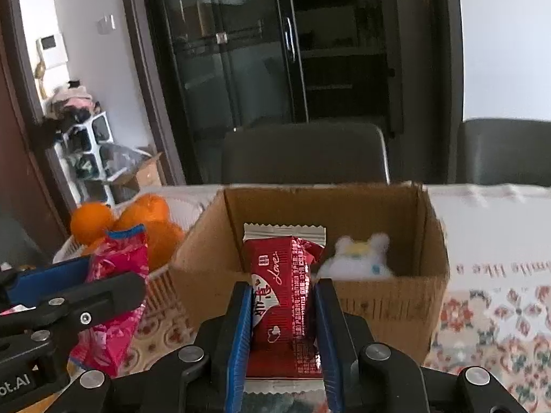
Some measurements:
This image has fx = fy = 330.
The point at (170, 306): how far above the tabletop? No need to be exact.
0 cm.
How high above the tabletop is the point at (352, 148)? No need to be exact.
6 cm.
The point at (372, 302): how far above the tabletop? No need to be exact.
13 cm.
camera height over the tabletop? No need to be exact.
32 cm.
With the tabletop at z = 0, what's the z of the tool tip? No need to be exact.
22 cm.
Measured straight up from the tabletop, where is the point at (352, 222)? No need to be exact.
11 cm.
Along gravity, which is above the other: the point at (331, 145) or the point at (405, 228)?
The point at (405, 228).
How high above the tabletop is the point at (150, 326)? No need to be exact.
0 cm.
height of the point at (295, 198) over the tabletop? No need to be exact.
14 cm.
